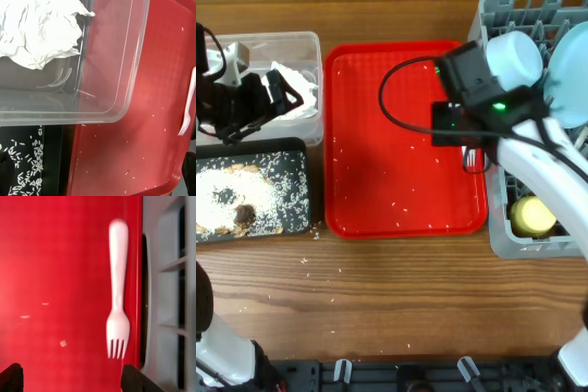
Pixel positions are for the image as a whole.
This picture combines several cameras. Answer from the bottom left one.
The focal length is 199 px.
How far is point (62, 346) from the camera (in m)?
0.236
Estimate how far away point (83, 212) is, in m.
0.241
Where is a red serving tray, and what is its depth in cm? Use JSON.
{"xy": [0, 282], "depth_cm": 24.2}
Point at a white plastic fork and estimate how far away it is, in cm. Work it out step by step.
Position in the image: (118, 288)
Edges: (117, 358), (121, 219)
Span in pixels = sqrt((121 - 117)^2 + (358 - 219)^2) = 139 px
Physical span ≈ 16.4 cm
Depth = focal length * physical span / span in pixels = 199 * 16.4 / 139 = 23.5 cm
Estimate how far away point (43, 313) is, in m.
0.238
